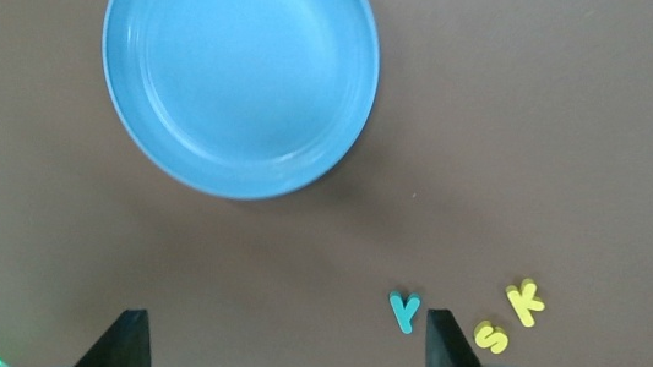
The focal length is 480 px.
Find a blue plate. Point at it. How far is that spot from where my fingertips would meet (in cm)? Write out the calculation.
Where the fingertips would meet: at (288, 320), depth ≈ 16.4 cm
Blue plate: at (243, 59), depth ≈ 34.7 cm
Forward = object depth − fingertip depth = 34.7 − 16.4 = 18.3 cm
Right of the fingertips ≈ -4.5 cm
Down from the fingertips ≈ -12.2 cm
Straight-line distance = √(forward² + right² + down²) = √(18.3² + (-4.5)² + (-12.2)²) = 22.4 cm
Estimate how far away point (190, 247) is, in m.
0.396
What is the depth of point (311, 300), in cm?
38.9
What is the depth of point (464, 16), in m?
0.321
